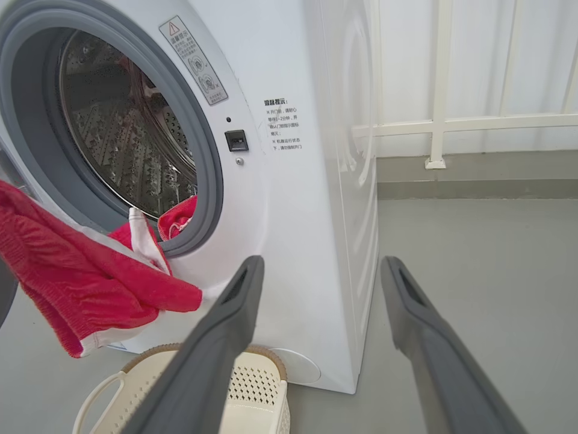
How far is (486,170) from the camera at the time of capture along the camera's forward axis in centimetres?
88.1

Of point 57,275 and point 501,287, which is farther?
point 501,287

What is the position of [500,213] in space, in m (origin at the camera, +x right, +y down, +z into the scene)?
(0.608, -0.011, 0.794)

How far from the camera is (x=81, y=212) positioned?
0.47m

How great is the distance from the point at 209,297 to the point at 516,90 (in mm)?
1037

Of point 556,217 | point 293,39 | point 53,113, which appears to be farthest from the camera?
point 556,217

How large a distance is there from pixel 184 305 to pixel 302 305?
5.99 inches

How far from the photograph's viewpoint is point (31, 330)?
83.9 cm

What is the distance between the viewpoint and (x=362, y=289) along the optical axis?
0.48 metres

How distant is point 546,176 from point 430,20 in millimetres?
566

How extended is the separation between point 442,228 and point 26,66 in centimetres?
89.8

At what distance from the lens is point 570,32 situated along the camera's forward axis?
0.72 metres

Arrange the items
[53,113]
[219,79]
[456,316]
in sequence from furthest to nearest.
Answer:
[456,316]
[53,113]
[219,79]

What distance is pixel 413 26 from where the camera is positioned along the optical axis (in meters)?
0.82

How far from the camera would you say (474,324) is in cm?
53.8

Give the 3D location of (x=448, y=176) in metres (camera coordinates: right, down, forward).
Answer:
(0.509, -0.129, 0.900)

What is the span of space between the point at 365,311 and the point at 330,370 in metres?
0.13

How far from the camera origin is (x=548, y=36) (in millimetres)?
740

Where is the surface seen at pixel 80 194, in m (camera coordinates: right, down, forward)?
(-0.324, -0.034, 0.475)

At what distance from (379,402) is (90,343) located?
421 mm

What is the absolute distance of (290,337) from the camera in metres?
0.43

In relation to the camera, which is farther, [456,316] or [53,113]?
[456,316]

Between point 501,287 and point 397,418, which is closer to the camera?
point 397,418
